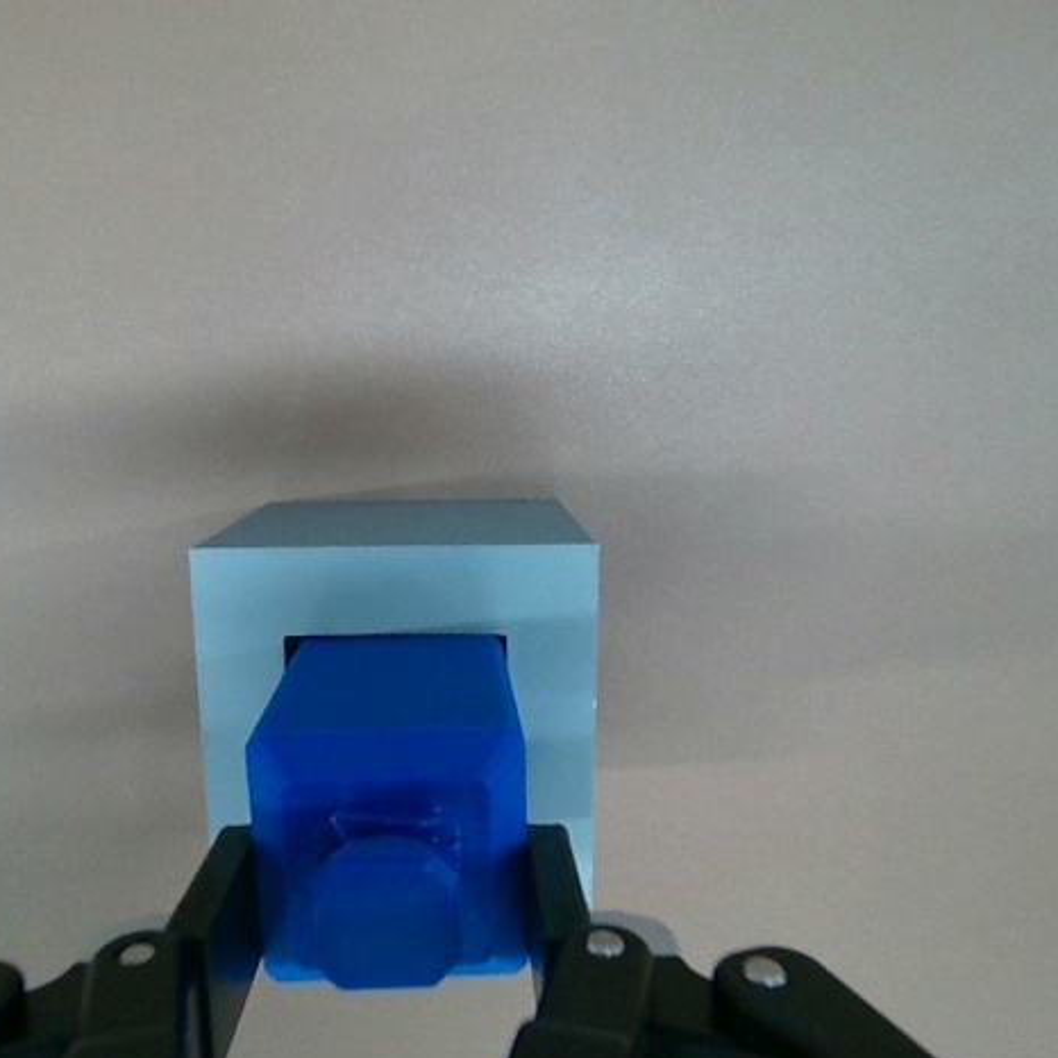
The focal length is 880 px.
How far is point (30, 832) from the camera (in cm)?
29.2
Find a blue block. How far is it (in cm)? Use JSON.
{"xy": [387, 748], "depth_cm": 13.8}
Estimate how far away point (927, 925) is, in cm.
29.6
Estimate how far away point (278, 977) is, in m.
0.137
